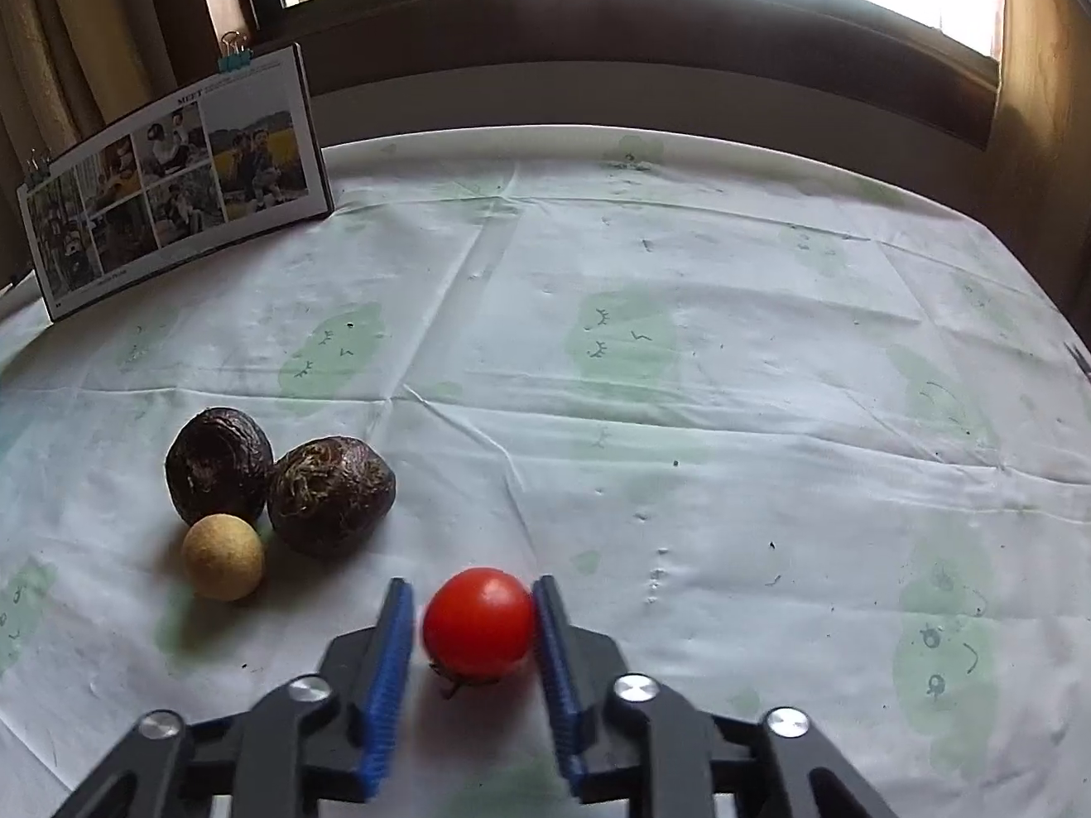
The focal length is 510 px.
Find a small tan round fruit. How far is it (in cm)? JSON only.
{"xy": [221, 556], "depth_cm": 12.9}
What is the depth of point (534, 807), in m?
0.10
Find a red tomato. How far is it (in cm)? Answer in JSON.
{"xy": [477, 621], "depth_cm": 10.4}
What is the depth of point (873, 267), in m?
0.21
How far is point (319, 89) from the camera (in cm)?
58.1
